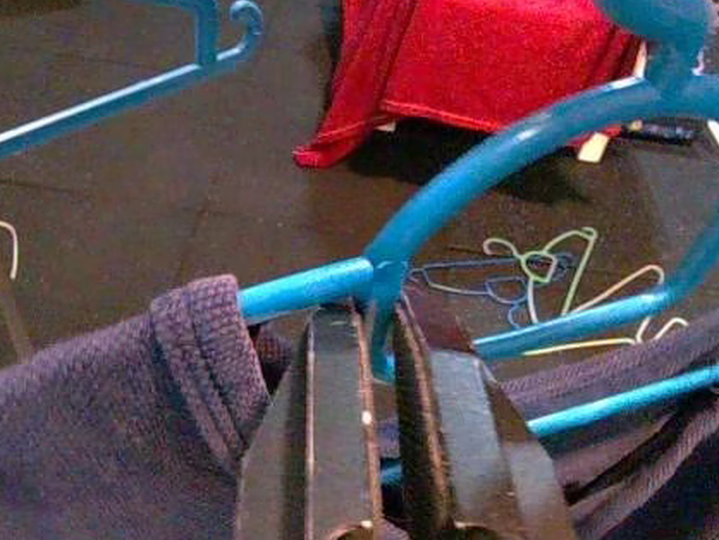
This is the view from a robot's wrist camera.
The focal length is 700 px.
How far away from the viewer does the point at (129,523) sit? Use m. 0.115 m
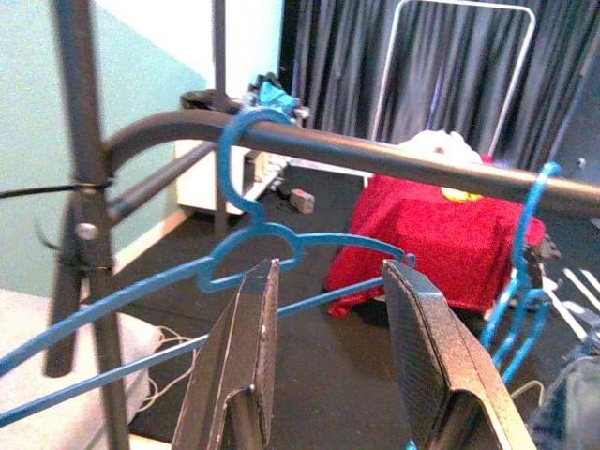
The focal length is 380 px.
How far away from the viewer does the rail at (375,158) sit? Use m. 0.205 m
